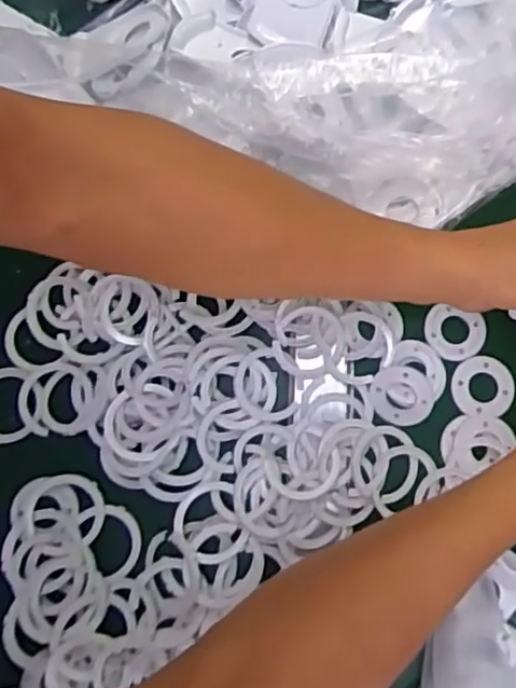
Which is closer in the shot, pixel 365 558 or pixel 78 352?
pixel 365 558

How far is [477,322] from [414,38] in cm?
21.8

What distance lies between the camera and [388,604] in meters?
0.334

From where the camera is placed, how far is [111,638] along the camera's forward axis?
43.3cm

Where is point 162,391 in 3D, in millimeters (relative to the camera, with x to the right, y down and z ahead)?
(-63, 31, 453)

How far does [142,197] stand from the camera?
33.3cm

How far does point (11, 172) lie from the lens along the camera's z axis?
0.293 metres

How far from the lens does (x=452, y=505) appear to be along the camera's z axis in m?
0.349

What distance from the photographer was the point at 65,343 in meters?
0.479

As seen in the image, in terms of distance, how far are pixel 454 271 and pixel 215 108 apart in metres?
0.189

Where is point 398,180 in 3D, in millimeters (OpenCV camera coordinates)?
(101, -118, 441)

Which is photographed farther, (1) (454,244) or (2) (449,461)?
(2) (449,461)

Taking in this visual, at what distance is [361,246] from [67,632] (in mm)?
305

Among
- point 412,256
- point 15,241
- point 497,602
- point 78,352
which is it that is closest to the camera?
point 15,241

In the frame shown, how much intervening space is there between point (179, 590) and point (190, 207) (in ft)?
0.861

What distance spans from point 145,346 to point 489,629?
0.293 metres

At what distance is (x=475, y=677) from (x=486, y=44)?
0.414 m

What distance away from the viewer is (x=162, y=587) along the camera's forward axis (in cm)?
45.3

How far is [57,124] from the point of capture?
1.019 ft

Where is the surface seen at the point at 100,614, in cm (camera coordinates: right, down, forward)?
(-9.7, 16.8, 44.2)

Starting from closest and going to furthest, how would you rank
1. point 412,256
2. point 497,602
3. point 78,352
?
point 412,256 < point 497,602 < point 78,352

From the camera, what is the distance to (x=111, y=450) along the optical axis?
445mm
